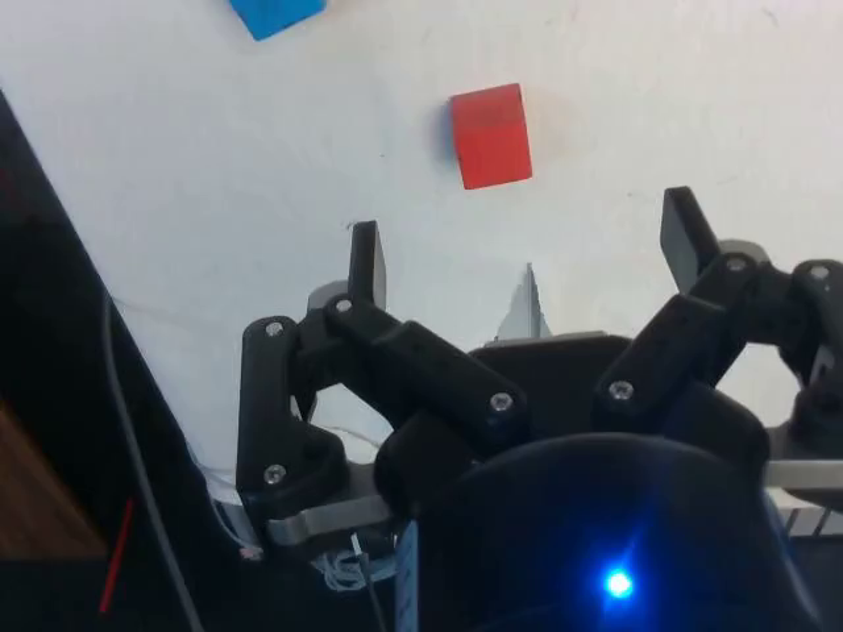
I need the width of the red cube. Report lengths in cm.
4.7 centimetres.
Need depth of the red cube from the camera. Report lengths in cm.
53.9 centimetres.
